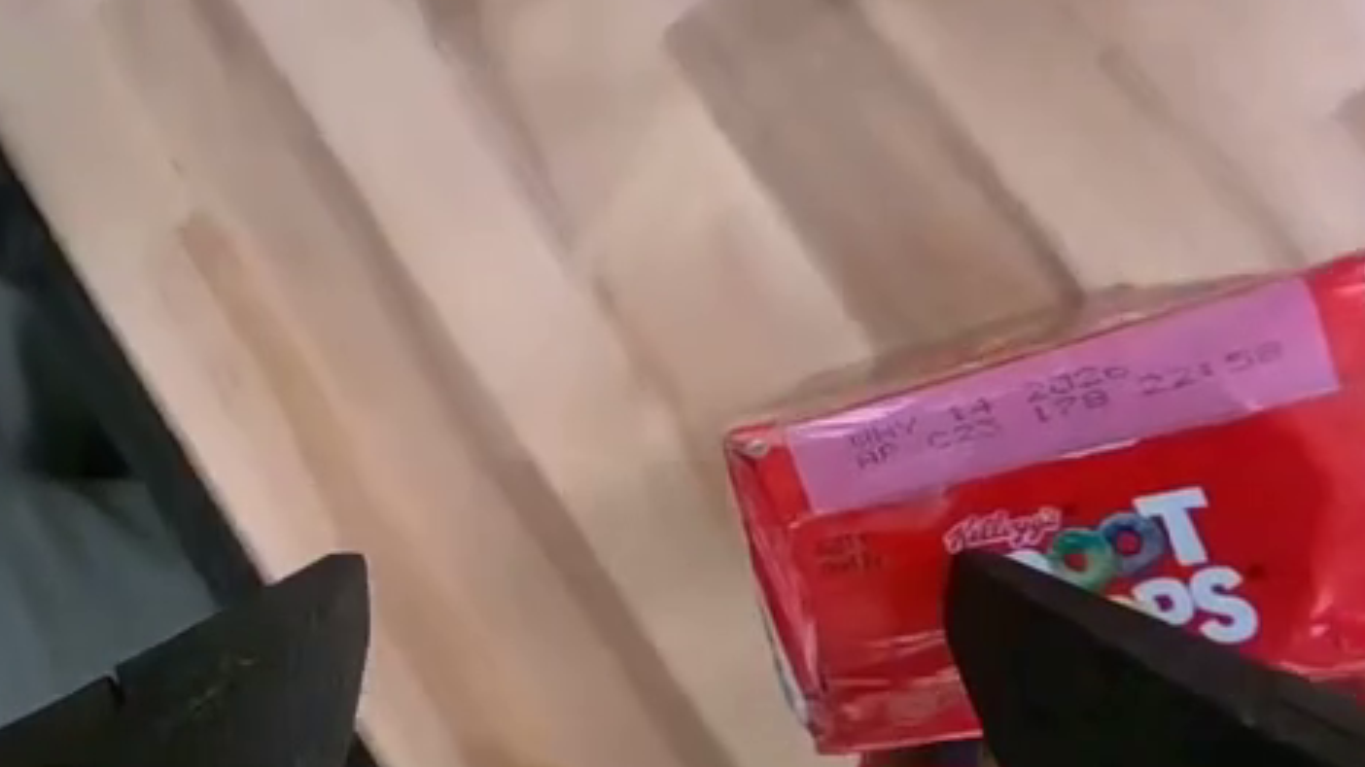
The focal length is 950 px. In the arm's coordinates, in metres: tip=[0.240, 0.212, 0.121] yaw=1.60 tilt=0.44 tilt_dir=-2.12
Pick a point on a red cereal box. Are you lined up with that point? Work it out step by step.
Red cereal box: at (1103, 497)
Spot straight below the gripper: (821, 440)
Offset right in the picture ≈ 0.048 m
Offset up in the picture ≈ 0.008 m (measured in the arm's xy plane; from this camera angle, the point appears below the landing spot)
Picture right, in the arm's axes = (cos(yaw), sin(yaw)) = (cos(1.60), sin(1.60)) = (-0.029, 1.000)
Picture up, in the arm's axes = (-sin(yaw), cos(yaw)) = (-1.000, -0.029)
Move = offset right × picture right + offset up × picture up = 0.048 × (-0.029, 1.000) + 0.008 × (-1.000, -0.029) = (-0.009, 0.048) m
Target = tip + move = (0.240, 0.212) + (-0.009, 0.048) = (0.231, 0.260) m
Distance to move = √((-0.009)² + 0.048²) = 0.049 m
Lined up (within 0.02 m)? 0.049 ≥ 0.02, so no
